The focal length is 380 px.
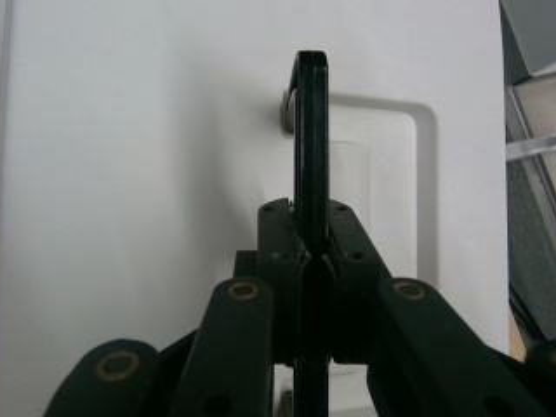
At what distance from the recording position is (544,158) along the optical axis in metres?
1.61

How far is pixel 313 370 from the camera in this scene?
0.09 m

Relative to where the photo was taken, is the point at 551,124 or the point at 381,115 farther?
the point at 551,124

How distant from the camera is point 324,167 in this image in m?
0.09

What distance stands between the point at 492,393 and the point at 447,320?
0.052ft

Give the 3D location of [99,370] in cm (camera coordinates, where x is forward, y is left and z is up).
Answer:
(5.5, 2.6, -2.4)

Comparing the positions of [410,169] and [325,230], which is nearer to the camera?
[325,230]

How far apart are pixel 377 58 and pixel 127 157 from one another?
0.12m

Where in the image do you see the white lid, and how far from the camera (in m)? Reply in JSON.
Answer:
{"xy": [146, 174], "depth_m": 0.136}

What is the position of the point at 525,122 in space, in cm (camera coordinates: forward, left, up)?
(159.8, -103.9, 36.2)

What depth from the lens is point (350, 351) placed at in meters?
0.08

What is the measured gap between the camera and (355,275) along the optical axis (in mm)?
80

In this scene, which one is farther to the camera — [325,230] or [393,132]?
[393,132]

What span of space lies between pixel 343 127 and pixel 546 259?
5.578 feet

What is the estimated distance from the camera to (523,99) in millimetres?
1619

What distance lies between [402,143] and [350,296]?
0.13 metres

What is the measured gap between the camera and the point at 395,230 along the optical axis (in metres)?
0.19

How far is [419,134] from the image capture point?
0.622 ft
